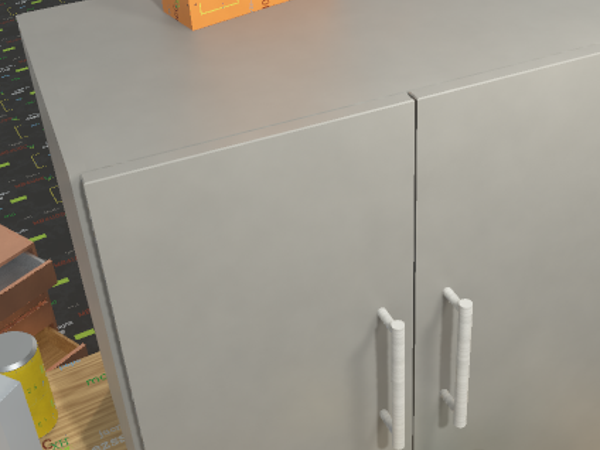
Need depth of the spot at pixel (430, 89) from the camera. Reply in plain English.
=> About 64.8 cm.
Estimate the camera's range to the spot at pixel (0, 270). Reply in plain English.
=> It's 229.7 cm away.
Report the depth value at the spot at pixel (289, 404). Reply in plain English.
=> Roughly 75.7 cm.
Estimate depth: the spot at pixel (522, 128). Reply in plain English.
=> It's roughly 69.0 cm from the lens.
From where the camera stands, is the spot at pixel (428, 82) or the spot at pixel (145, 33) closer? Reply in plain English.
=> The nearer one is the spot at pixel (428, 82).
